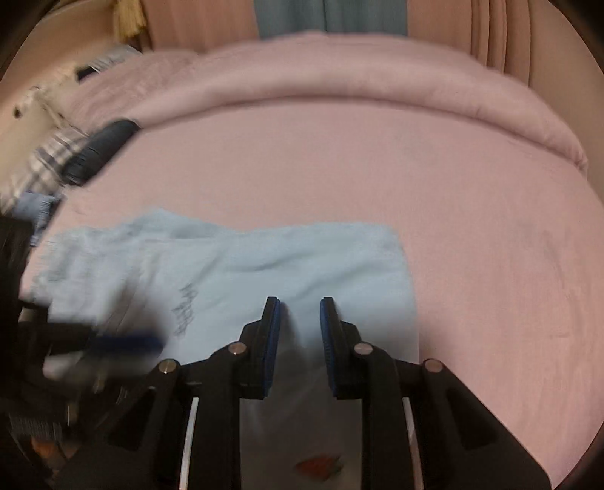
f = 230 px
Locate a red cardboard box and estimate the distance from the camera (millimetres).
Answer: I don't see a red cardboard box.
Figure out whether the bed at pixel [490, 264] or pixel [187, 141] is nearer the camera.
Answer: The bed at pixel [490, 264] is nearer the lens.
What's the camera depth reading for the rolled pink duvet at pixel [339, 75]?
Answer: Somewhere near 319 mm.
